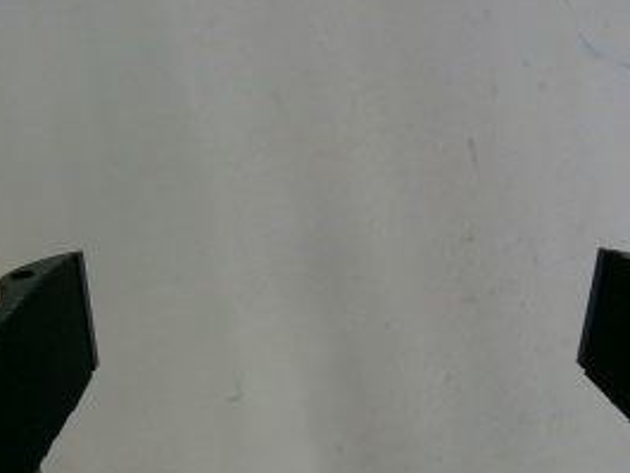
Say how far the bare worktop at 312,191 is from point 58,350. (Unit: centimeters) A rough figure will do. Leave out the unit.
=> 17
Say how far point 305,355 is from point 24,198. (Unit: centimeters) A rough figure will do. Leave out the unit.
=> 15
Say how far point 72,167 is from point 281,429. (Unit: centimeters) A rough figure will do. Leave out the unit.
=> 16
Say how far point 571,326 is from point 564,414. (Unit: centimeters) A rough figure will do. Leave out the unit.
=> 4
Is the gap between the camera and the bare worktop at 312,191 smaller than 58 centimeters?
=> yes
For this image, determine the depth of point 72,167. (Unit: centimeters) A rough figure will do. Leave out the unit.
=> 24
If I'm looking through this camera, how far away is point 58,350 (centimeters)? A rough figure will do. Leave out the unit.
=> 8
Distance from camera to point 281,429: does it exceed 50 centimeters?
=> no
